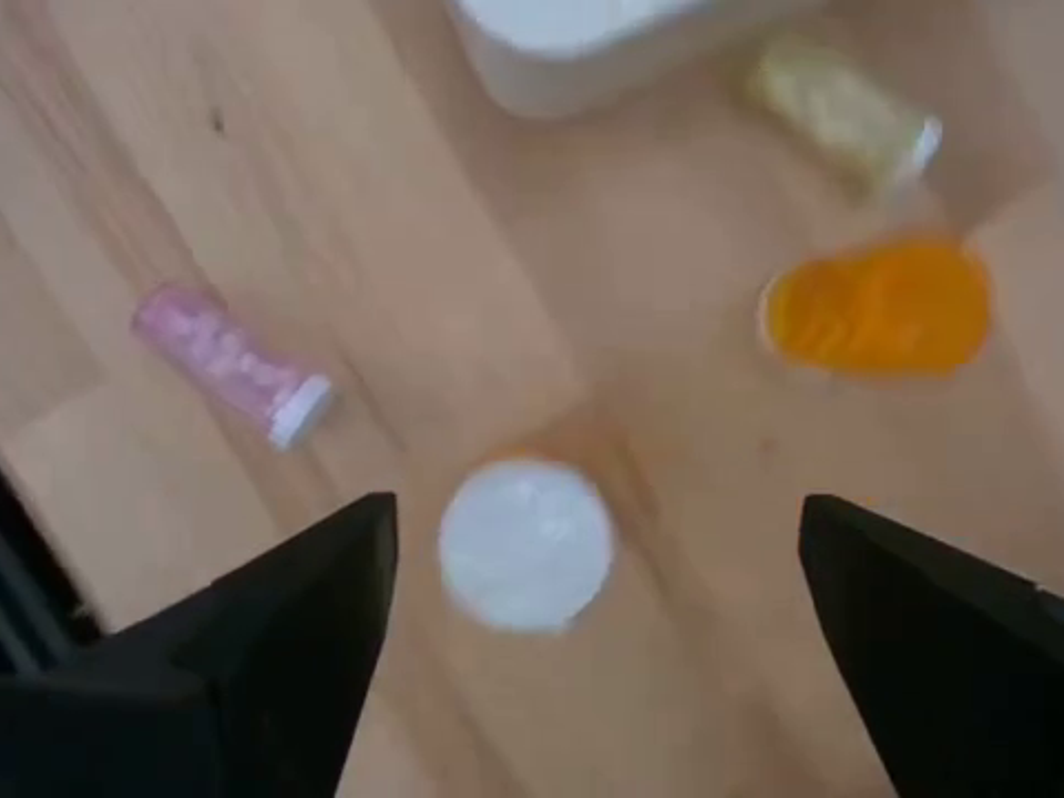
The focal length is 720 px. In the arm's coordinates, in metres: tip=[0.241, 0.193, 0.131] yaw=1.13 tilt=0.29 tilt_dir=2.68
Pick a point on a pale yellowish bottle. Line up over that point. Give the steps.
Pale yellowish bottle: pixel (841, 111)
Going straight down, the gripper lands at: (573, 426)
Gap right in the image ≈ 0.089 m
Gap up in the image ≈ 0.107 m
Image right, in the arm's axes = (cos(yaw), sin(yaw)) = (cos(1.13), sin(1.13)) = (0.427, 0.904)
Image up, in the arm's axes = (-sin(yaw), cos(yaw)) = (-0.904, 0.427)
Move = gap right * image right + gap up * image up = 0.089 * (0.427, 0.904) + 0.107 * (-0.904, 0.427) = (-0.059, 0.126) m
Goal = tip + move = (0.241, 0.193) + (-0.059, 0.126) = (0.182, 0.319) m
Length of the move = sqrt((-0.059)^2 + 0.126^2) = 0.139 m
Lined up before moving (within 0.02 m)? 0.139 >= 0.02, so no
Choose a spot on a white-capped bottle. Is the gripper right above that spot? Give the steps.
White-capped bottle: pixel (528, 544)
Going straight down, the gripper lands at: (573, 426)
Gap right in the image ≈ -0.015 m
Gap up in the image ≈ -0.024 m
Image right, in the arm's axes = (cos(yaw), sin(yaw)) = (cos(1.13), sin(1.13)) = (0.427, 0.904)
Image up, in the arm's axes = (-sin(yaw), cos(yaw)) = (-0.904, 0.427)
Move = gap right * image right + gap up * image up = -0.015 * (0.427, 0.904) + (-0.024) * (-0.904, 0.427) = (0.015, -0.024) m
Goal = tip + move = (0.241, 0.193) + (0.015, -0.024) = (0.256, 0.169) m
Length of the move = sqrt(0.015^2 + (-0.024)^2) = 0.028 m
Lined up (within 0.02 m)? 0.028 >= 0.02, so no
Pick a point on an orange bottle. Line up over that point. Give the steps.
Orange bottle: pixel (878, 307)
Going straight down, the gripper lands at: (573, 426)
Gap right in the image ≈ 0.082 m
Gap up in the image ≈ 0.039 m
Image right, in the arm's axes = (cos(yaw), sin(yaw)) = (cos(1.13), sin(1.13)) = (0.427, 0.904)
Image up, in the arm's axes = (-sin(yaw), cos(yaw)) = (-0.904, 0.427)
Move = gap right * image right + gap up * image up = 0.082 * (0.427, 0.904) + 0.039 * (-0.904, 0.427) = (0.000, 0.091) m
Goal = tip + move = (0.241, 0.193) + (0.000, 0.091) = (0.241, 0.284) m
Length of the move = sqrt(0.000^2 + 0.091^2) = 0.091 m
Lined up before moving (within 0.02 m)? 0.091 >= 0.02, so no
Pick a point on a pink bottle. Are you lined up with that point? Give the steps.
Pink bottle: pixel (231, 366)
Going straight down, the gripper lands at: (573, 426)
Gap right in the image ≈ -0.110 m
Gap up in the image ≈ 0.021 m
Image right, in the arm's axes = (cos(yaw), sin(yaw)) = (cos(1.13), sin(1.13)) = (0.427, 0.904)
Image up, in the arm's axes = (-sin(yaw), cos(yaw)) = (-0.904, 0.427)
Move = gap right * image right + gap up * image up = -0.110 * (0.427, 0.904) + 0.021 * (-0.904, 0.427) = (-0.066, -0.090) m
Goal = tip + move = (0.241, 0.193) + (-0.066, -0.090) = (0.175, 0.103) m
Length of the move = sqrt((-0.066)^2 + (-0.090)^2) = 0.112 m
Lined up (within 0.02 m)? 0.112 >= 0.02, so no
